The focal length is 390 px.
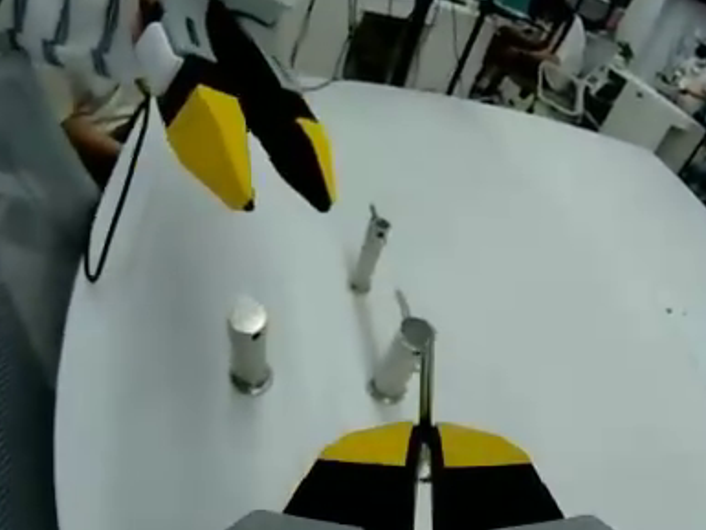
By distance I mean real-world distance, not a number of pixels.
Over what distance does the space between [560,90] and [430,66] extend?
0.819 m

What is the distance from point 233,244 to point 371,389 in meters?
0.150

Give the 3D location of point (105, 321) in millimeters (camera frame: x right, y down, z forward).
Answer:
(-168, 38, 222)

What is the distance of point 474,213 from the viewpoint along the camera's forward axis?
389mm

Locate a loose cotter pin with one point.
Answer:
[424, 386]

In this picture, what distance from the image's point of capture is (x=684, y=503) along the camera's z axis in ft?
0.607

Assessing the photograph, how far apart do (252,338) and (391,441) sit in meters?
0.099

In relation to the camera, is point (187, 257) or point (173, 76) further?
point (187, 257)

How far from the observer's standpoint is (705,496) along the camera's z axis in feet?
0.616

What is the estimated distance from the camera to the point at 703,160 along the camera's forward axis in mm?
2609

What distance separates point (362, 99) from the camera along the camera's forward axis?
0.525 meters

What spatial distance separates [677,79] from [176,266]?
16.315 ft

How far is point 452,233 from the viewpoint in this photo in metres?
0.356

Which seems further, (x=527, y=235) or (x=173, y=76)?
(x=527, y=235)

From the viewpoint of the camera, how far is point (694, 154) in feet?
8.060

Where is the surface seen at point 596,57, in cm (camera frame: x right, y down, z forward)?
(155.6, -138.7, 193.4)

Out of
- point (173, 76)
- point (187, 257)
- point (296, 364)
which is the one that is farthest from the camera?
point (187, 257)

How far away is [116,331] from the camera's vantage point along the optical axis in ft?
0.722
